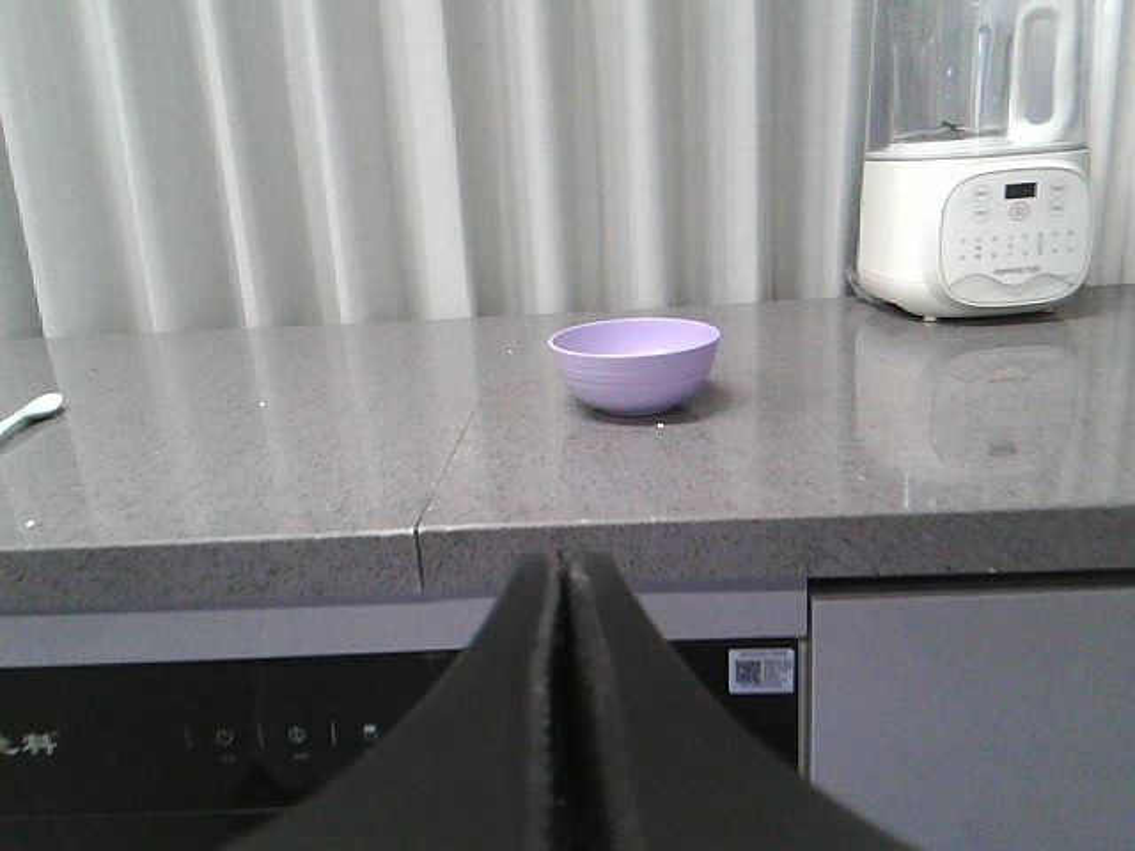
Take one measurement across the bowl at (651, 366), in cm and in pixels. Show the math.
True span ~ 11.3 cm
Opposite edges: (559, 366), (712, 366)
Apparent span = 712 - 559 = 153 px
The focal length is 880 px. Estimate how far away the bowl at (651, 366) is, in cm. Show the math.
Distance from the camera = focal length * true span / apparent span = 880 * 11.3 / 153 = 65.0 cm
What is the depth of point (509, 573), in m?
0.504
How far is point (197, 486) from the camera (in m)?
0.589
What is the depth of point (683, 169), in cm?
107.6
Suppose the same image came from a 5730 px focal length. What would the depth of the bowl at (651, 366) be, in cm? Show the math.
Distance from the camera = focal length * true span / apparent span = 5730 * 11.3 / 153 = 423.2 cm
